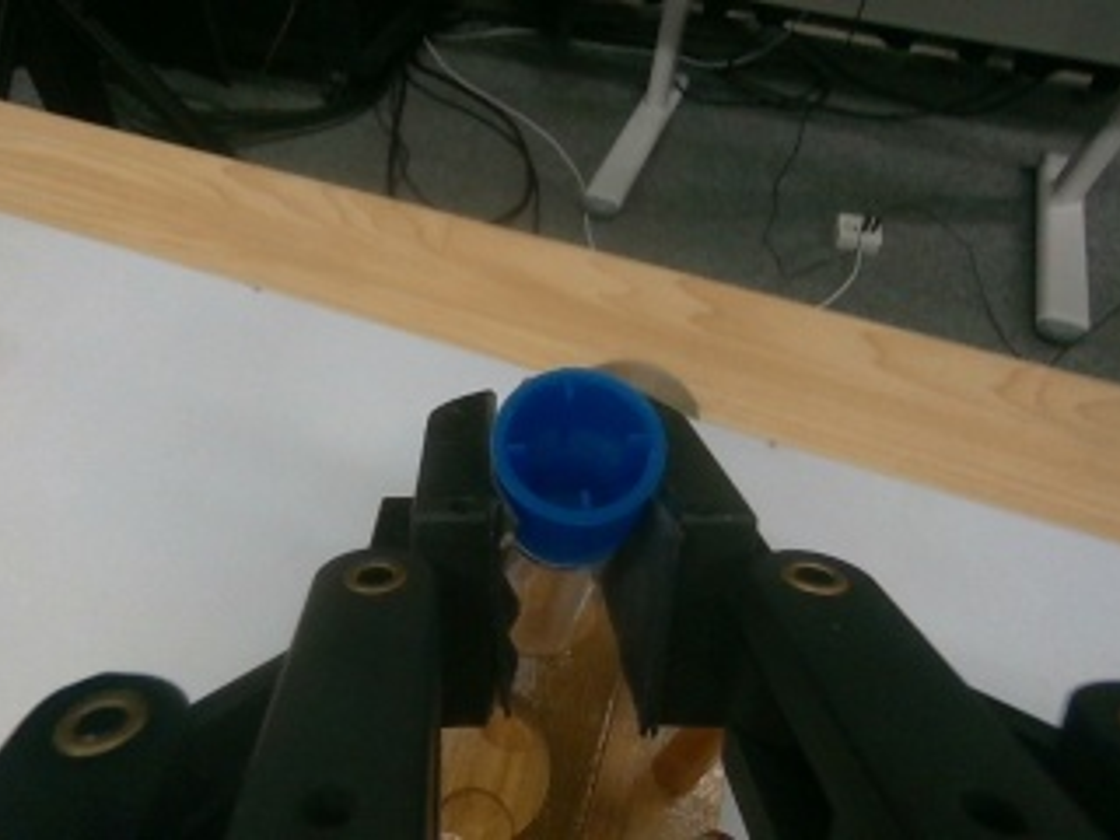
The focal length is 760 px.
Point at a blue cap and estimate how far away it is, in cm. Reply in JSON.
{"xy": [582, 435], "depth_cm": 8.8}
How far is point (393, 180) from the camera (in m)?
1.43
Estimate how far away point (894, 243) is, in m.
1.32
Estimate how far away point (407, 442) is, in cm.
25.4
